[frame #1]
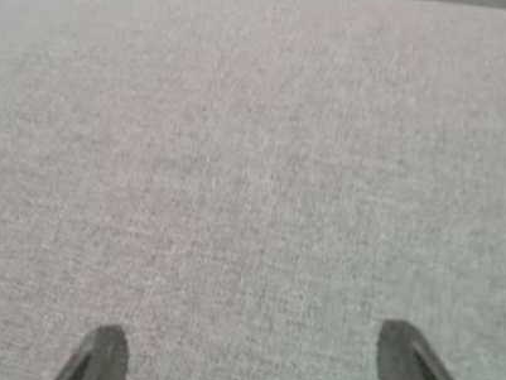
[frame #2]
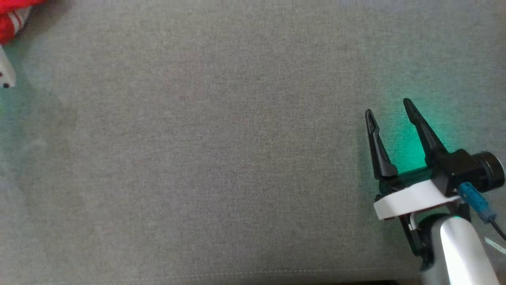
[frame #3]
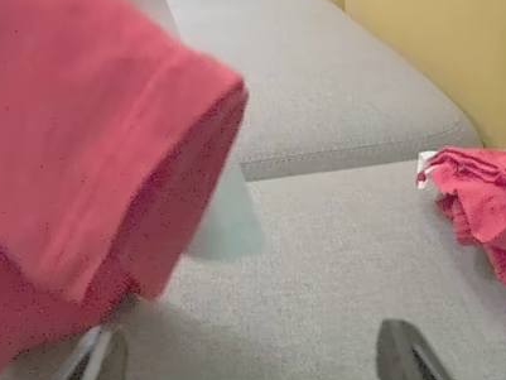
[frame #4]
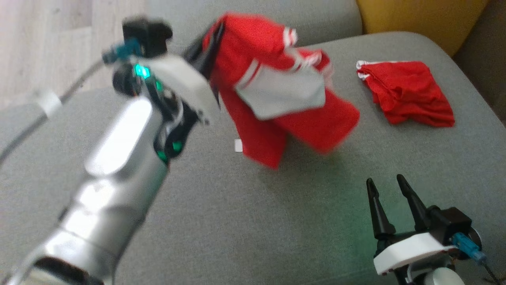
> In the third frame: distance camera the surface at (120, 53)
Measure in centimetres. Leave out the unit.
18.1
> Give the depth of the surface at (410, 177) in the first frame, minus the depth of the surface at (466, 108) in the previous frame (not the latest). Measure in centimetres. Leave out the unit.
-58.9
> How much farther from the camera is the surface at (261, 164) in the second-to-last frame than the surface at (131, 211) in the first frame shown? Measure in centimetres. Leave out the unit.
49.3
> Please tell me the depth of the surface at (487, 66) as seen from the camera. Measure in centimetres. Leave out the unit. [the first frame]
24.5
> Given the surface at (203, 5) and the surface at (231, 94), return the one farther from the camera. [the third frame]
surface at (203, 5)
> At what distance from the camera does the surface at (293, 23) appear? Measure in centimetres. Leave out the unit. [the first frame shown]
27.3
